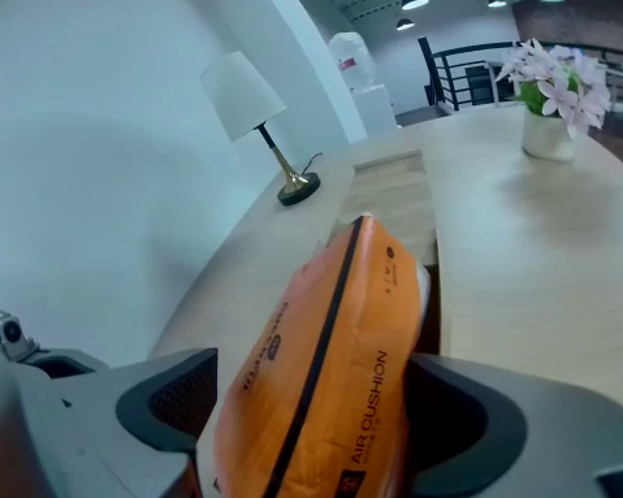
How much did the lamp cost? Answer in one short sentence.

The photo doesn't show the lamp's price, so I can't tell.

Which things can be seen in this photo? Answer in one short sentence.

There is an orange package between gripper fingers, a table lamp, a potted plant with pale flowers, a water dispenser, a railing and a light-coloured table.

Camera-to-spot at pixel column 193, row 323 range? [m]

0.372

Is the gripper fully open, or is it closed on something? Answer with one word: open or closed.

Closed

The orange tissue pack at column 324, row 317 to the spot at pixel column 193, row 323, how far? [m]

0.406

